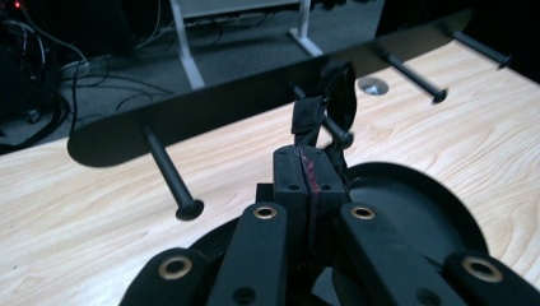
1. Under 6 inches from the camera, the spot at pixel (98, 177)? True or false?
false
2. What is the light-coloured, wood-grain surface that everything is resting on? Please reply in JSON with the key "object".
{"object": "desk"}
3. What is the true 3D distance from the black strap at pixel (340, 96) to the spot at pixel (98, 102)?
59.6 inches
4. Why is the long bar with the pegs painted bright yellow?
The bar with the pegs is actually black, not yellow.
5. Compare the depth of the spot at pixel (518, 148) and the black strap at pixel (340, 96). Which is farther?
the spot at pixel (518, 148)
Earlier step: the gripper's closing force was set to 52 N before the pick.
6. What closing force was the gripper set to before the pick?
The closing force was set to 52 N.
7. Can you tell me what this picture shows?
A black robotic gripper reaches over a light wood-grain desk, with a dark strap-like item at its tips, a long black bar with pegs, and a round black dish nearby.
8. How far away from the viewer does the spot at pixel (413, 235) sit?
11.0 inches
